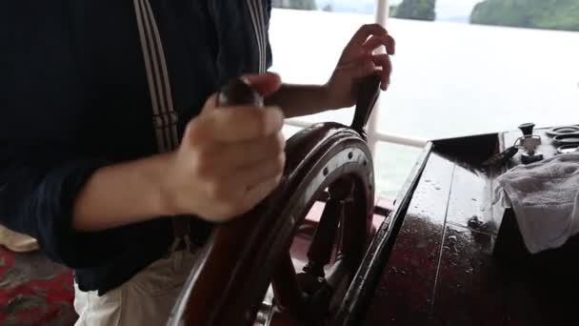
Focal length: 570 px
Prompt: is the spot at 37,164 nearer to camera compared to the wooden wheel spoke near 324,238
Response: Yes.

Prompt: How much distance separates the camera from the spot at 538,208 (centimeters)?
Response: 118.0 centimeters.

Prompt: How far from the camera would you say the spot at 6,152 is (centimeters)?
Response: 87.3 centimeters.

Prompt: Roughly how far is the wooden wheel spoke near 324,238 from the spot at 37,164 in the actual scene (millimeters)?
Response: 548 millimeters.

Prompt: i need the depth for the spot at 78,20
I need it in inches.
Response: 36.8 inches.

